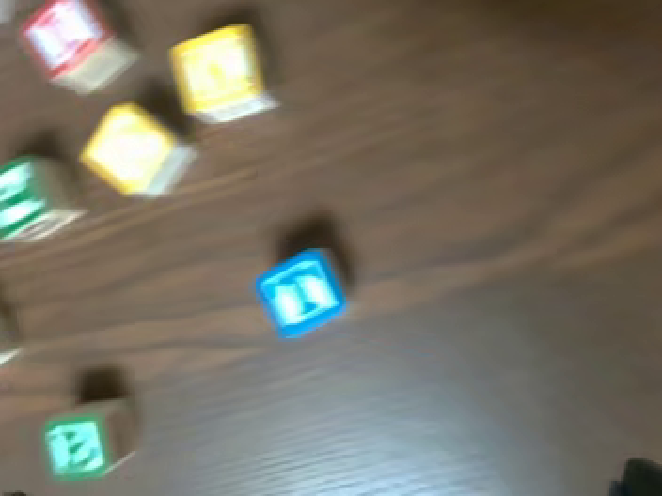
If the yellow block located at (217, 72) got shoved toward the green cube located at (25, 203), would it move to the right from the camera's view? No
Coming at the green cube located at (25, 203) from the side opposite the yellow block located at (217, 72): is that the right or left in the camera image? Left
